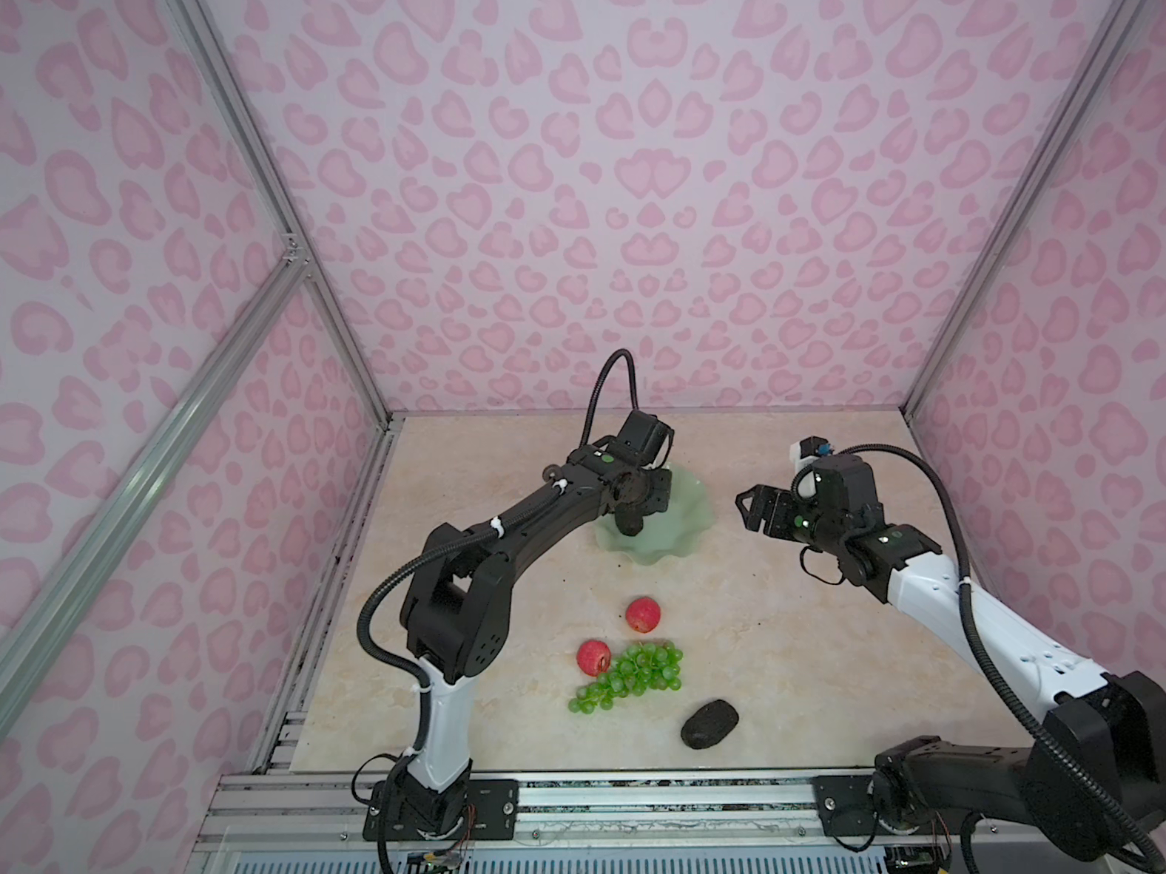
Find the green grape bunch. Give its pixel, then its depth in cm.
(638, 668), 82.9 cm
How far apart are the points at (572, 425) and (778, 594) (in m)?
0.552
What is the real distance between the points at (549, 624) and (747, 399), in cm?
66.7
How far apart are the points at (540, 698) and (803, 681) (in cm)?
40.9
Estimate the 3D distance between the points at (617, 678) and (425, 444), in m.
0.657
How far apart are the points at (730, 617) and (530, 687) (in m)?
0.344
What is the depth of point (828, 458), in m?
0.682
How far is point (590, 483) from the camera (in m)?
0.643
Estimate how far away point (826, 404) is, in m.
1.262
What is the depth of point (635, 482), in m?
0.705
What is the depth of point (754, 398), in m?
1.250
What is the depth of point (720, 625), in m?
0.924
